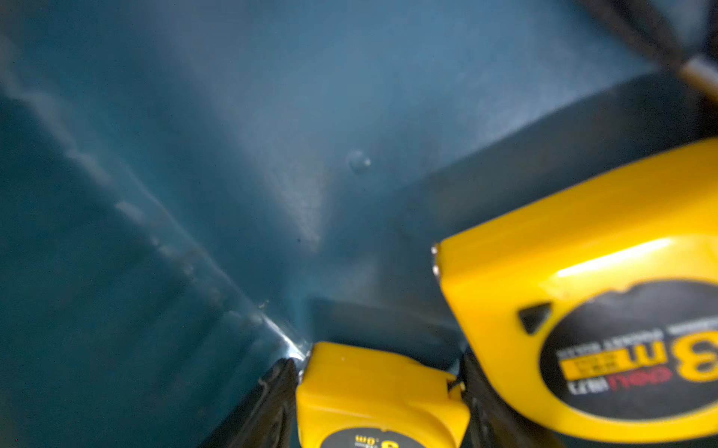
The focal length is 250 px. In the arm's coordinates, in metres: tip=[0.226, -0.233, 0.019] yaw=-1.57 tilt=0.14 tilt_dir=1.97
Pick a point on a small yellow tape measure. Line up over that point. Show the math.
Small yellow tape measure: at (381, 400)
Where the gripper would land: (367, 365)
Gap right in the image ≈ 0.006 m
Gap up in the image ≈ 0.011 m (as if seen from straight overhead; perspective puts the point's pixel below the landing spot)
Image right, in the arm's axes = (cos(yaw), sin(yaw)) = (cos(-1.57), sin(-1.57)) = (0.001, -1.000)
Image up, in the arm's axes = (-sin(yaw), cos(yaw)) = (1.000, 0.001)
Move = gap right · image right + gap up · image up = 0.006 · (0.001, -1.000) + 0.011 · (1.000, 0.001) = (0.011, -0.006) m
New position = tip + move = (0.226, -0.233) + (0.011, -0.006) = (0.237, -0.239) m
Length of the move = √(0.011² + (-0.006)²) = 0.013 m
Lined up before moving (within 0.02 m)? 0.013 < 0.02, so yes
